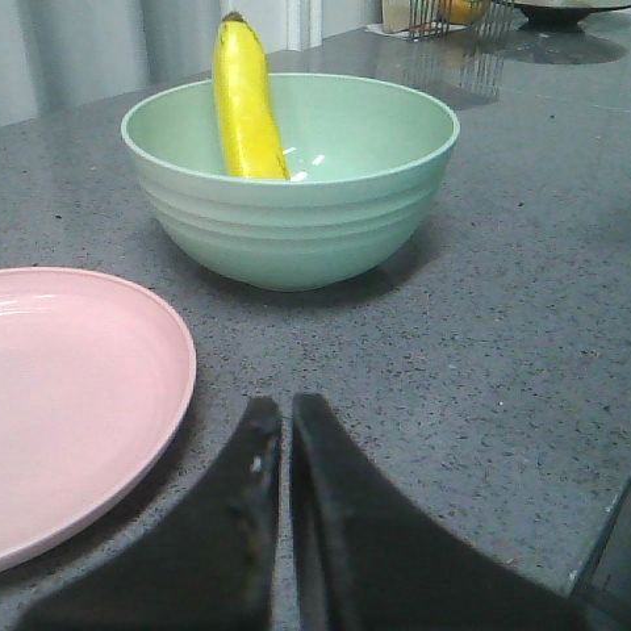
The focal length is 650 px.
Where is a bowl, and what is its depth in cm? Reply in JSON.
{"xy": [368, 143], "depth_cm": 46.0}
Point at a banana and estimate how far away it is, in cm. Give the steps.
Pixel: (249, 130)
Edges: (216, 103), (270, 93)
Apparent size = sqrt((270 - 216)**2 + (103 - 93)**2) = 55 px
Real size ~ 3.8 cm
Depth = focal length * real size / apparent size = 650 * 3.8 / 55 = 44.9 cm
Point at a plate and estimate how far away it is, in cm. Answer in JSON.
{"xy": [26, 393], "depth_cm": 31.6}
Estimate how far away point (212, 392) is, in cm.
32.2
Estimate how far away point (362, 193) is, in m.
0.312
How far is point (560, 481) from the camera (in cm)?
27.8
